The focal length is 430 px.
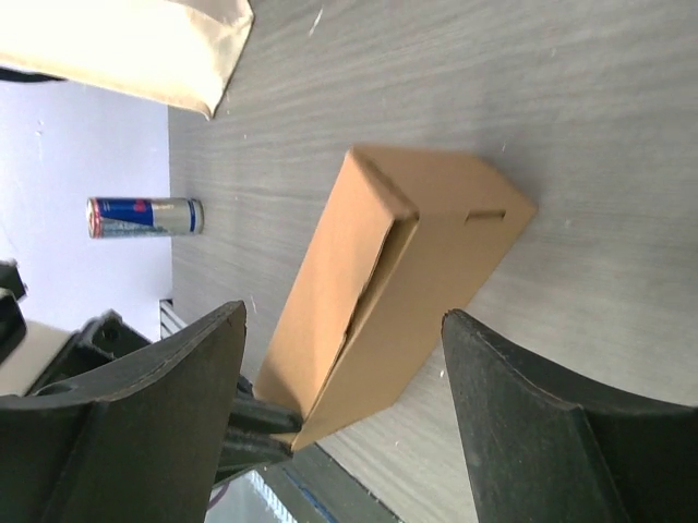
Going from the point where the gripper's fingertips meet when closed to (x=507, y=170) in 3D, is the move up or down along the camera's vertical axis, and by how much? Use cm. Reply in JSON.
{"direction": "up", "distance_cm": 6.6}

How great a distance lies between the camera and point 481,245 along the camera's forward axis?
20.5 cm

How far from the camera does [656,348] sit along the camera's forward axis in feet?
0.586

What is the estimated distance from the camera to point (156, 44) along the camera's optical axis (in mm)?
438

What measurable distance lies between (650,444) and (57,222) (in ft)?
2.644

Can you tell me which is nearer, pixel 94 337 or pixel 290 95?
pixel 94 337

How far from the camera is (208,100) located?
0.512m

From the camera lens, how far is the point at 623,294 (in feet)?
0.614

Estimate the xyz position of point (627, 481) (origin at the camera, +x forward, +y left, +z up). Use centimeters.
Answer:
(5.5, -3.6, -2.9)

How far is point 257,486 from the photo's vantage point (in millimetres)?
514

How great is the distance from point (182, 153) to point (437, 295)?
543 millimetres

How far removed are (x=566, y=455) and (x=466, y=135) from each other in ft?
0.691

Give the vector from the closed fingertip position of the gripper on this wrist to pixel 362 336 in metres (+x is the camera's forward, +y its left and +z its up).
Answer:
(0.049, -0.008, -0.017)

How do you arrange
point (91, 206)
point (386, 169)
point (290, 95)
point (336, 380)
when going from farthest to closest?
point (91, 206) → point (290, 95) → point (336, 380) → point (386, 169)

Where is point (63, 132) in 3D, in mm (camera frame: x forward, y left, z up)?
(653, 444, 199)

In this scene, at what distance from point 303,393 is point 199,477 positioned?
0.128 metres

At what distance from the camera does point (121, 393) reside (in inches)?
2.74

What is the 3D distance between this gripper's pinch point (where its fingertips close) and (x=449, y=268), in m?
0.075

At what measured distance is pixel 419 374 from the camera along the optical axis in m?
0.289

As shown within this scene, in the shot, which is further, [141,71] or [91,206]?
[91,206]

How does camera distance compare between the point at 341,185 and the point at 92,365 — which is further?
the point at 92,365

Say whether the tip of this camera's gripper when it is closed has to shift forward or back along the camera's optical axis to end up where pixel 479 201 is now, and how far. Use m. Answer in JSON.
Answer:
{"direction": "forward", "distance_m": 0.038}

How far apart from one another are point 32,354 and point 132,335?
0.152 feet

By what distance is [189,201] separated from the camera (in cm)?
58.5

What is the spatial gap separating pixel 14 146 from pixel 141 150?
172 mm

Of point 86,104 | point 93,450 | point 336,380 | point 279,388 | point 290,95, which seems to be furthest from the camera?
point 86,104

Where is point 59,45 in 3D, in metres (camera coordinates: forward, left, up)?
(0.424, 0.292, 0.217)
